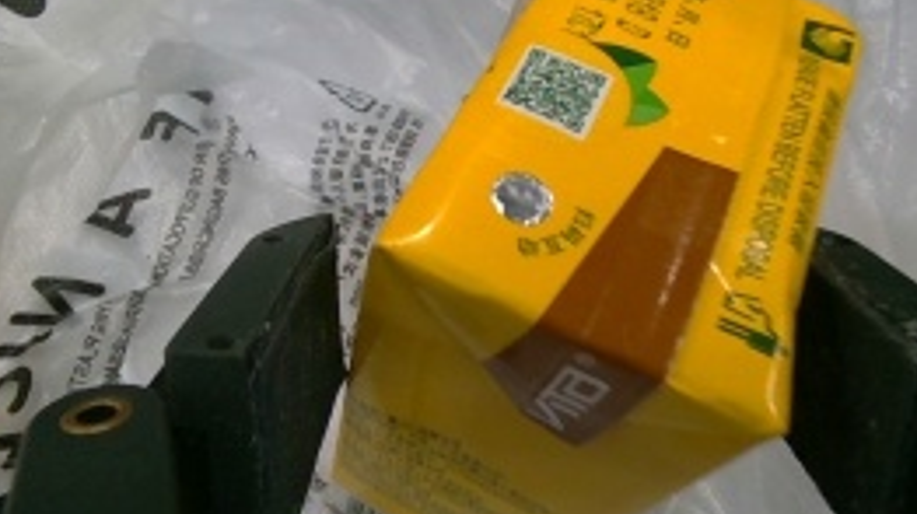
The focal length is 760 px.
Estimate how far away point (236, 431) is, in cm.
7.1
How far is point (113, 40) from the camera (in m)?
0.198
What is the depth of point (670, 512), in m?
0.169
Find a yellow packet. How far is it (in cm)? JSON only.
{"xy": [589, 253], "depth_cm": 7.1}
